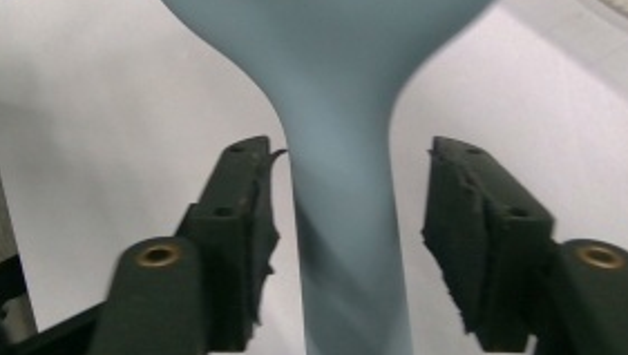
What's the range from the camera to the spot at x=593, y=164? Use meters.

Estimated at 0.206 meters.

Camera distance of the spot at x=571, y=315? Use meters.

Roughly 0.062 meters from the viewpoint.

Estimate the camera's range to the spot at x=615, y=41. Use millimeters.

244 millimeters from the camera.

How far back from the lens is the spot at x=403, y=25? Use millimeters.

Around 95 millimeters.

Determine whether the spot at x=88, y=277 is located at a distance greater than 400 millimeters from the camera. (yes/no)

no

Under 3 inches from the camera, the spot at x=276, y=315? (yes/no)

no

